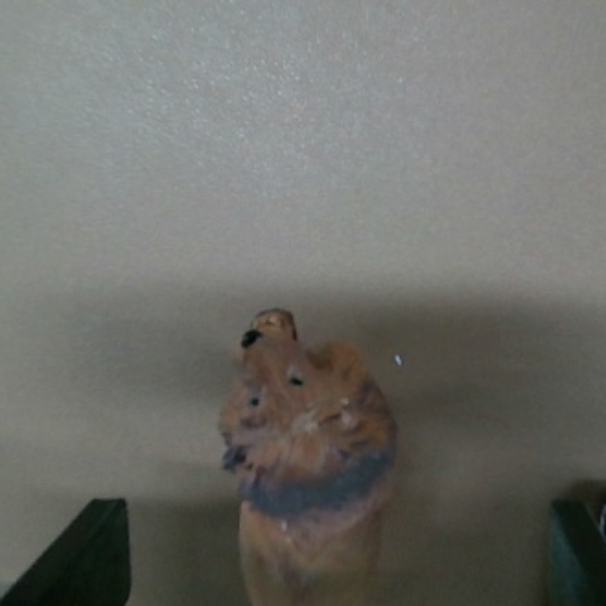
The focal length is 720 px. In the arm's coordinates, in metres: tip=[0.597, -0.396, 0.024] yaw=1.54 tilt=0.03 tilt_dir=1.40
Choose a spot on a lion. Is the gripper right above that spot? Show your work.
Lion: pixel (308, 505)
Going straight down, the gripper lands at: (340, 517)
Gap right in the image ≈ -0.005 m
Gap up in the image ≈ 0.017 m
Image right, in the arm's axes = (cos(yaw), sin(yaw)) = (cos(1.54), sin(1.54)) = (0.031, 1.000)
Image up, in the arm's axes = (-sin(yaw), cos(yaw)) = (-1.000, 0.031)
Move = gap right × image right + gap up × image up = -0.005 × (0.031, 1.000) + 0.017 × (-1.000, 0.031) = (-0.017, -0.004) m
New position = tip + move = (0.597, -0.396) + (-0.017, -0.004) = (0.580, -0.400) m
Length of the move = √((-0.017)² + (-0.004)²) = 0.017 m
Lined up (within 0.02 m)? 0.017 < 0.02, so yes
